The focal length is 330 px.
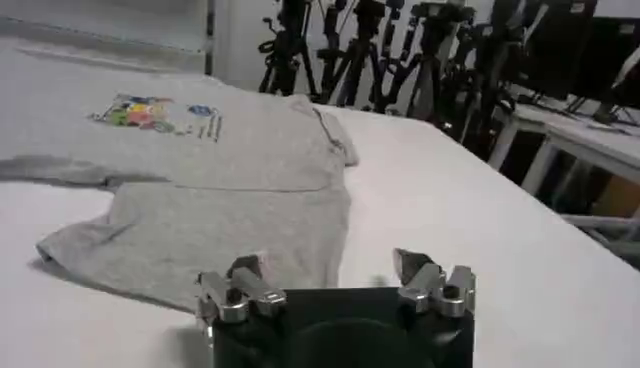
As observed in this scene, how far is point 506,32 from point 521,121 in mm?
339

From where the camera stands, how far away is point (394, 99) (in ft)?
4.666

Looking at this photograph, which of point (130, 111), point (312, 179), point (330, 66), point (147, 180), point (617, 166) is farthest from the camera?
point (330, 66)

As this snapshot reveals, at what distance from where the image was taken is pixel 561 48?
1.300 meters

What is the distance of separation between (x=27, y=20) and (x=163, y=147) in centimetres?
124.1

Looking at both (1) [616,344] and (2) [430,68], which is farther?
(2) [430,68]

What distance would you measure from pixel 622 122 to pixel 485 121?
3.070ft

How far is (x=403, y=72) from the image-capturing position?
1354 mm

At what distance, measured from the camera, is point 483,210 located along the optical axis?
382 mm

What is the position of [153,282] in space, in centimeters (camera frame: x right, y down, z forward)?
(-10.5, 5.6, 20.2)

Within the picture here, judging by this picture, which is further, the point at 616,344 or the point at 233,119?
the point at 233,119

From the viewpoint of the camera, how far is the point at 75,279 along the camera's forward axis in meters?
0.196

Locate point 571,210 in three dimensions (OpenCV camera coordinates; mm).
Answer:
(1537, 124, 2034)

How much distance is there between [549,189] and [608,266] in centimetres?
205.8

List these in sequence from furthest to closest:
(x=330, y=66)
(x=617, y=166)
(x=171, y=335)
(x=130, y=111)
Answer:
(x=330, y=66), (x=617, y=166), (x=130, y=111), (x=171, y=335)

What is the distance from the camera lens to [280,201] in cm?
31.1

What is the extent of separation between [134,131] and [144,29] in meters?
1.063

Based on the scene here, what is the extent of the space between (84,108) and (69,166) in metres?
0.162

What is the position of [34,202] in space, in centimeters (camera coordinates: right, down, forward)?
(-21.9, 0.9, 24.8)

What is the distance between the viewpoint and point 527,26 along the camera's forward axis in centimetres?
144.5

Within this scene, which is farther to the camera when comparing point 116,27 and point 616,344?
point 116,27

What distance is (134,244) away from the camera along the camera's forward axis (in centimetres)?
22.6

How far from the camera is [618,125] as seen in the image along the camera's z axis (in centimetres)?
156.6
